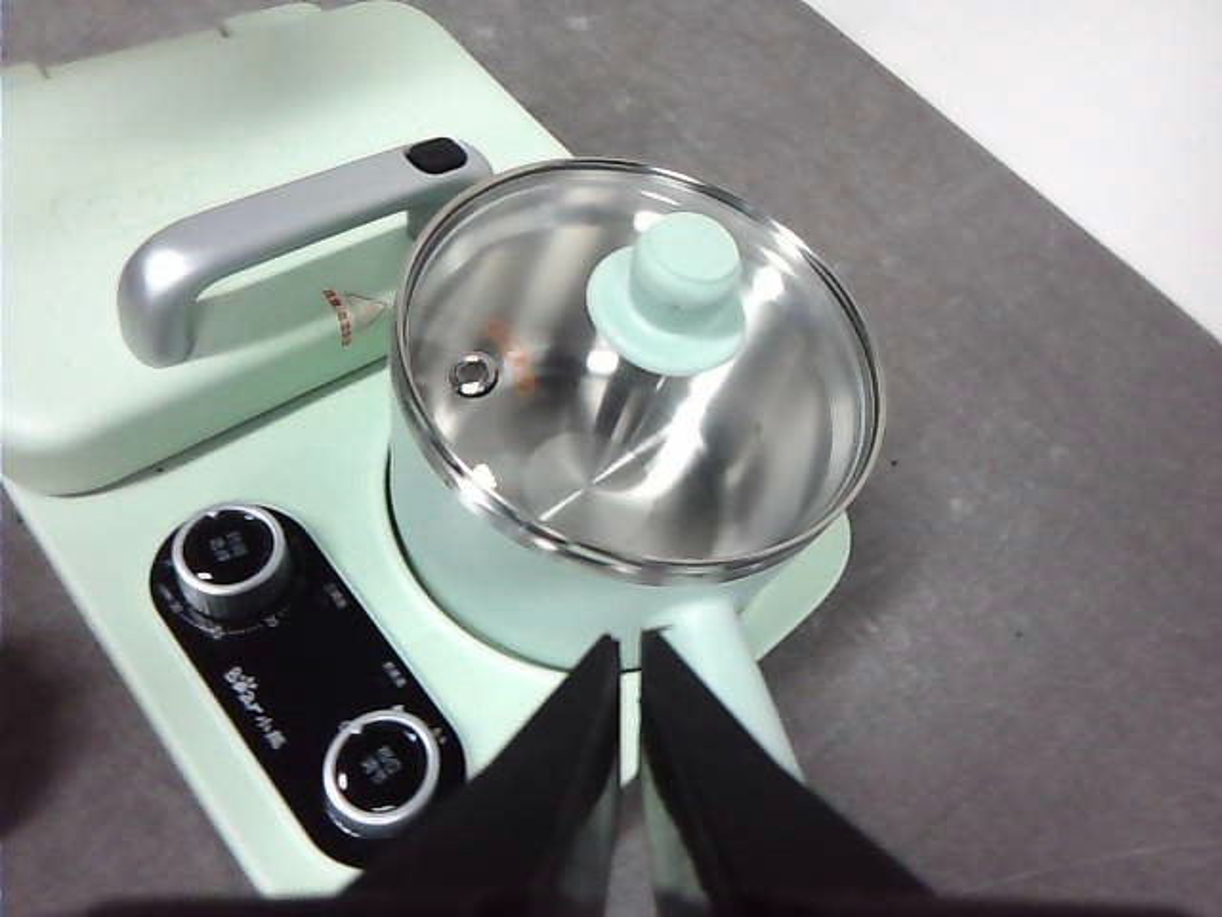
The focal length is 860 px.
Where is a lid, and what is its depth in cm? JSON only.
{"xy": [592, 425], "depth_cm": 33.6}
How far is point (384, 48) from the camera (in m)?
0.398
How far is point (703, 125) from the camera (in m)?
0.579
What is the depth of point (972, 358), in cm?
52.2
